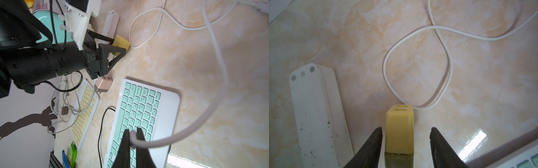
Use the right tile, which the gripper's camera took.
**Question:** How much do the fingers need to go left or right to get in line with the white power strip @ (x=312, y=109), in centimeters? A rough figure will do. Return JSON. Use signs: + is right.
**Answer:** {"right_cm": -10}

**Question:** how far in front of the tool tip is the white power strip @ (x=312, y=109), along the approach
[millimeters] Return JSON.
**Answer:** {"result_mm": 17}

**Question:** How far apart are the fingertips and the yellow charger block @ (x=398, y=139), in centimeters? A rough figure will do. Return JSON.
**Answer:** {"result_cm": 2}

